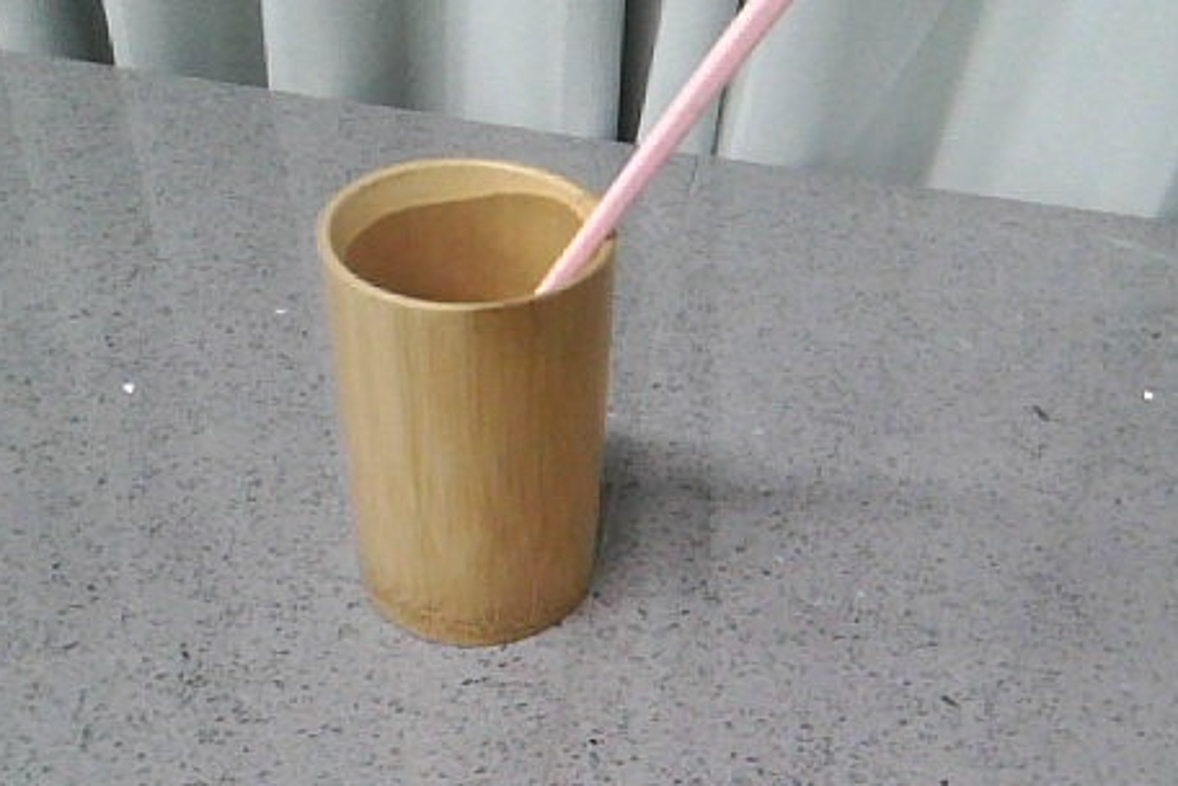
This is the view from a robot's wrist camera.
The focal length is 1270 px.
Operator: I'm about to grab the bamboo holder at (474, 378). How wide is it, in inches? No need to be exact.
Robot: About 3 in
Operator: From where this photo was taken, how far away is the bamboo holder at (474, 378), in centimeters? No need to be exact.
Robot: About 34 cm
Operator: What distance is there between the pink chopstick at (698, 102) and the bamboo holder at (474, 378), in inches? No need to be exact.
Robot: About 4 in
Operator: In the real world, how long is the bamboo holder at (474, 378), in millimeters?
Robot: About 147 mm
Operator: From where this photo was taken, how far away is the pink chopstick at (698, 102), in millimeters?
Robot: About 310 mm
